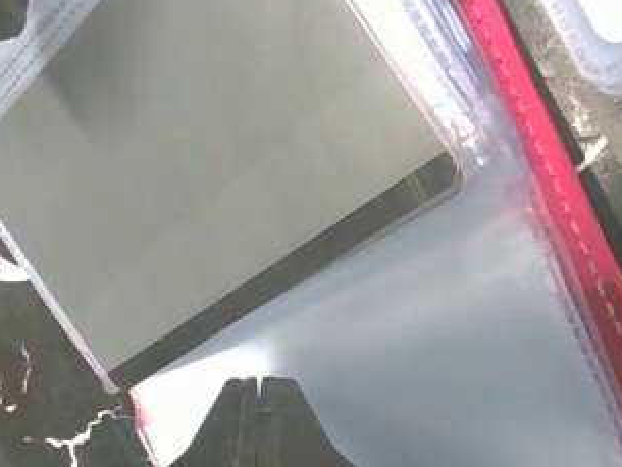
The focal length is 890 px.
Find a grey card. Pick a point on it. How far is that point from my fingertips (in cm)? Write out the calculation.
Where the fingertips would meet: pixel (226, 387), depth ≈ 14.9 cm
Grey card: pixel (215, 149), depth ≈ 13.7 cm
Forward = object depth - fingertip depth = 13.7 - 14.9 = -1.2 cm
Right of the fingertips ≈ -0.1 cm
Down from the fingertips ≈ -3.8 cm
Straight-line distance = sqrt(forward^2 + right^2 + down^2) = sqrt((-1.2)^2 + (-0.1)^2 + (-3.8)^2) = 4.0 cm
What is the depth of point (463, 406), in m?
0.133
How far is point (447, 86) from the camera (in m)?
0.118
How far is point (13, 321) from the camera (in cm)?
20.9
